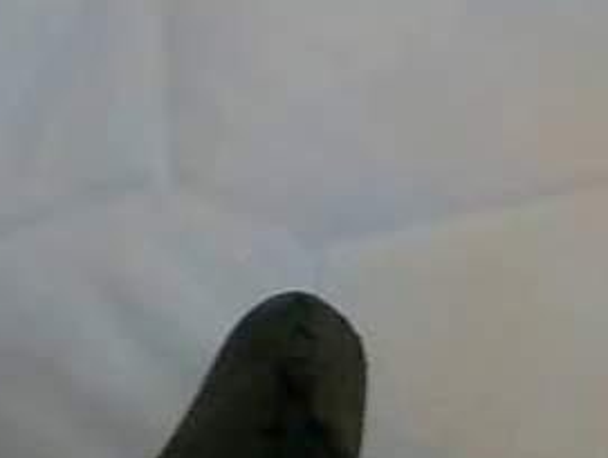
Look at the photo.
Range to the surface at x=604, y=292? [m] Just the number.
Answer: 0.173
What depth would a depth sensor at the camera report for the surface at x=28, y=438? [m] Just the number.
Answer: 0.198
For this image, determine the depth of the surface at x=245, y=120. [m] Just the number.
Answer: 0.200
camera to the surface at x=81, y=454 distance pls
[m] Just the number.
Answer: 0.194
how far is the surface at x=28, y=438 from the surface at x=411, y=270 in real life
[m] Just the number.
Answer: 0.087
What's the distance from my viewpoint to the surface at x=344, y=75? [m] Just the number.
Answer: 0.202
